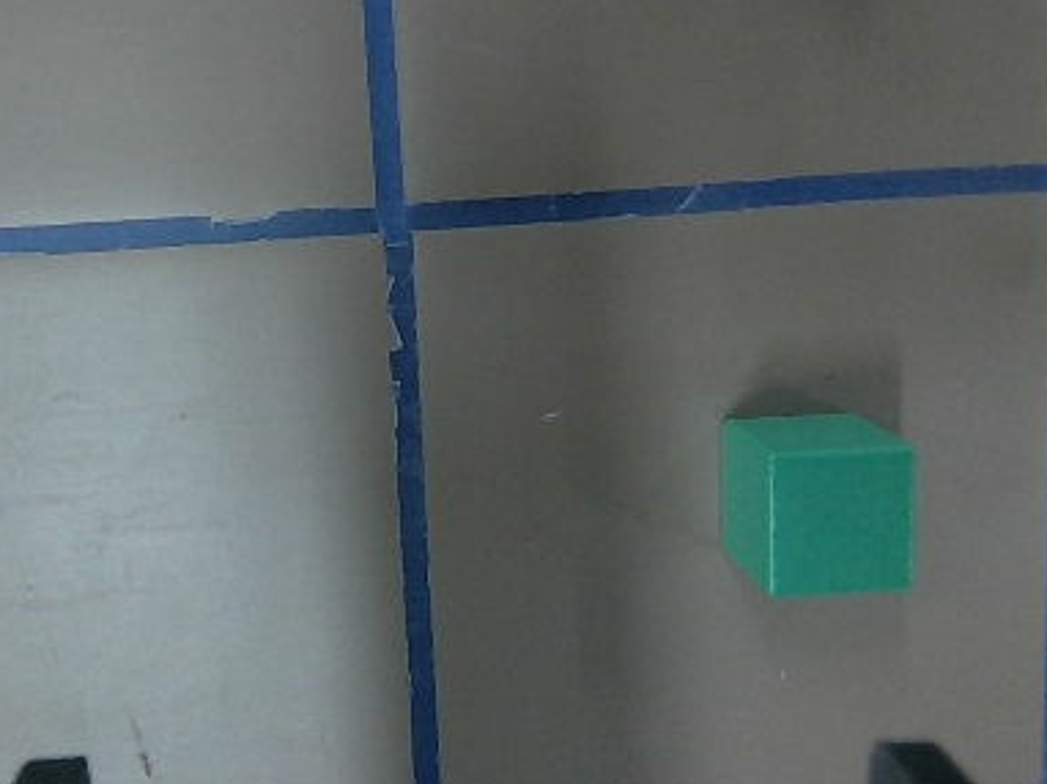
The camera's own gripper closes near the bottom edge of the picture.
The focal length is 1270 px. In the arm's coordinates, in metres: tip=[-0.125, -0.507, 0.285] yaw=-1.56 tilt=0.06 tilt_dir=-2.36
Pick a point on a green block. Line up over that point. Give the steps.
Green block: at (818, 483)
Going straight down, the gripper lands at: (371, 363)
Gap right in the image ≈ 0.142 m
Gap up in the image ≈ -0.034 m
Image right, in the arm's axes = (cos(yaw), sin(yaw)) = (cos(-1.56), sin(-1.56)) = (0.011, -1.000)
Image up, in the arm's axes = (-sin(yaw), cos(yaw)) = (1.000, 0.011)
Move = gap right * image right + gap up * image up = 0.142 * (0.011, -1.000) + (-0.034) * (1.000, 0.011) = (-0.032, -0.142) m
New position = tip + move = (-0.125, -0.507) + (-0.032, -0.142) = (-0.157, -0.649) m
Distance to move = sqrt((-0.032)^2 + (-0.142)^2) = 0.146 m
Lined up to begin with (within 0.02 m)? 0.146 >= 0.02, so no
